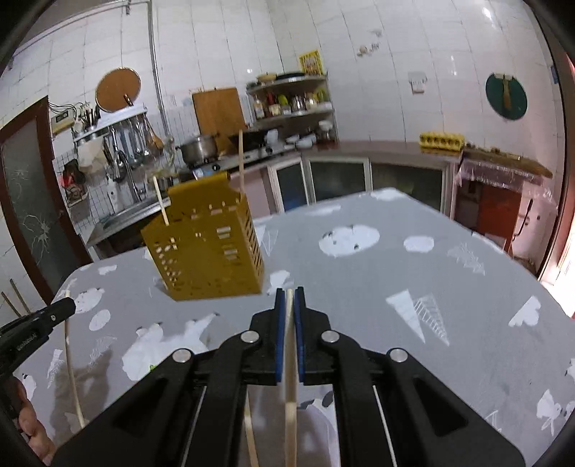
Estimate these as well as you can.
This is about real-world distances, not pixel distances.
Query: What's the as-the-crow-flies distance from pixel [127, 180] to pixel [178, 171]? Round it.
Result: 40 cm
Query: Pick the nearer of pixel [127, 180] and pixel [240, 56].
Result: pixel [127, 180]
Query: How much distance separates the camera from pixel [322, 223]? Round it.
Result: 46 cm
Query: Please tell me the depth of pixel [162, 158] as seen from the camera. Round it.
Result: 136 cm
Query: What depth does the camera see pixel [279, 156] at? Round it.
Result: 152 cm
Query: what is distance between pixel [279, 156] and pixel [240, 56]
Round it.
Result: 119 cm
